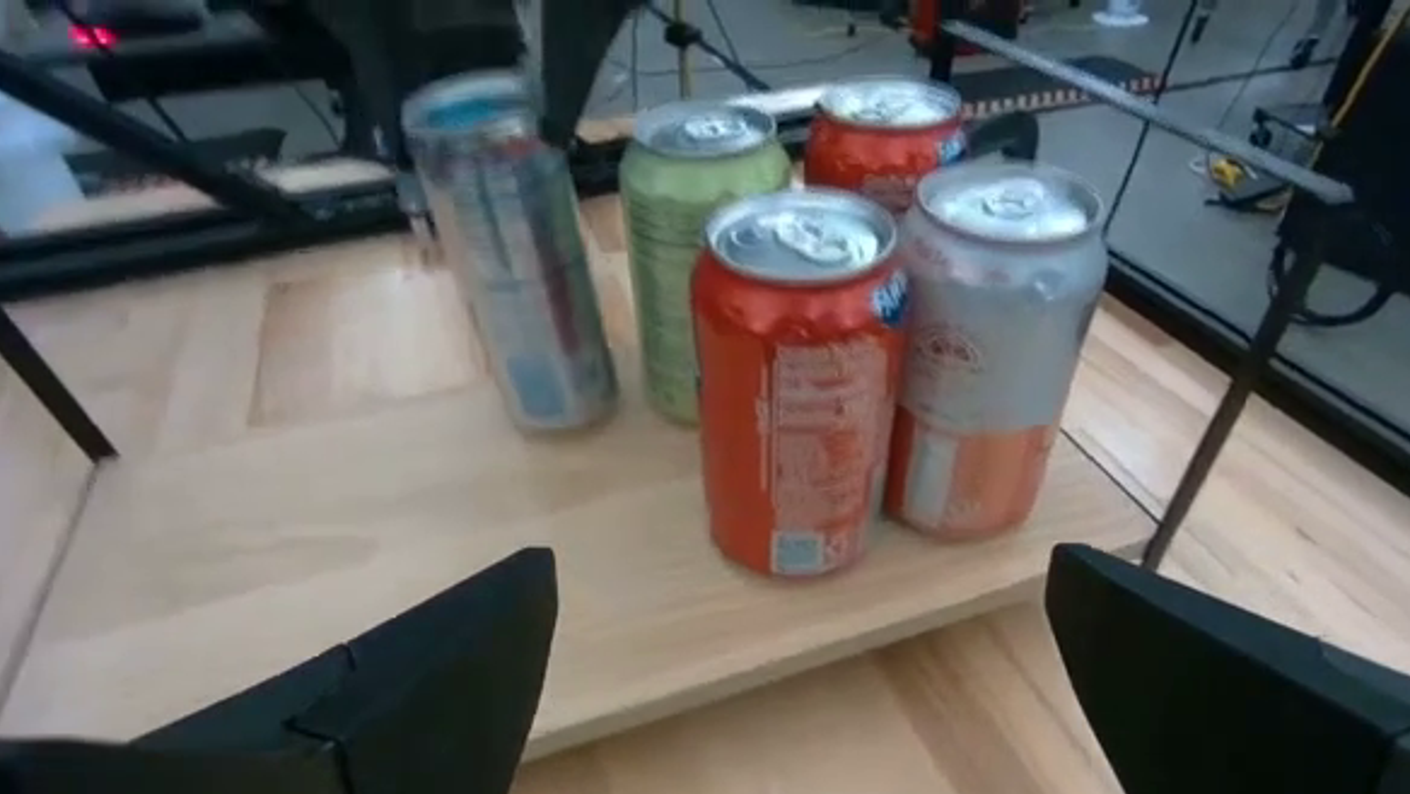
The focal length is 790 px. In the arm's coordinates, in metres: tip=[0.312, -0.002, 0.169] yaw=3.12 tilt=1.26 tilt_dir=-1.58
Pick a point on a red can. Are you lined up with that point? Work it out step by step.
Red can: at (800, 285)
Spot straight below the gripper: below the picture
Error right in the picture ≈ 0.005 m
Error up in the picture ≈ 0.120 m
Picture right, in the arm's axes = (cos(yaw), sin(yaw)) = (cos(3.12), sin(3.12)) = (-1.000, 0.022)
Picture up, in the arm's axes = (-sin(yaw), cos(yaw)) = (-0.022, -1.000)
Move = error right × picture right + error up × picture up = 0.005 × (-1.000, 0.022) + 0.120 × (-0.022, -1.000) = (-0.008, -0.120) m
New position = tip + move = (0.312, -0.002) + (-0.008, -0.120) = (0.304, -0.122) m
Length of the move = √((-0.008)² + (-0.120)²) = 0.120 m
Lined up (within 0.02 m)? 0.120 ≥ 0.02, so no
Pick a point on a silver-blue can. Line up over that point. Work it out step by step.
Silver-blue can: at (493, 177)
Spot straight below the gripper: below the picture
Error right in the picture ≈ -0.094 m
Error up in the picture ≈ 0.189 m
Picture right, in the arm's axes = (cos(yaw), sin(yaw)) = (cos(3.12), sin(3.12)) = (-1.000, 0.022)
Picture up, in the arm's axes = (-sin(yaw), cos(yaw)) = (-0.022, -1.000)
Move = error right × picture right + error up × picture up = -0.094 × (-1.000, 0.022) + 0.189 × (-0.022, -1.000) = (0.090, -0.191) m
New position = tip + move = (0.312, -0.002) + (0.090, -0.191) = (0.402, -0.193) m
Length of the move = √(0.090² + (-0.191)²) = 0.211 m
Lined up to begin with (within 0.02 m)? 0.211 ≥ 0.02, so no
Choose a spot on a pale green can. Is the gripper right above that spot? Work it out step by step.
Pale green can: at (708, 158)
Spot straight below the gripper: below the picture
Error right in the picture ≈ -0.022 m
Error up in the picture ≈ 0.207 m
Picture right, in the arm's axes = (cos(yaw), sin(yaw)) = (cos(3.12), sin(3.12)) = (-1.000, 0.022)
Picture up, in the arm's axes = (-sin(yaw), cos(yaw)) = (-0.022, -1.000)
Move = error right × picture right + error up × picture up = -0.022 × (-1.000, 0.022) + 0.207 × (-0.022, -1.000) = (0.017, -0.207) m
New position = tip + move = (0.312, -0.002) + (0.017, -0.207) = (0.329, -0.209) m
Length of the move = √(0.017² + (-0.207)²) = 0.208 m
Lined up (within 0.02 m)? 0.208 ≥ 0.02, so no
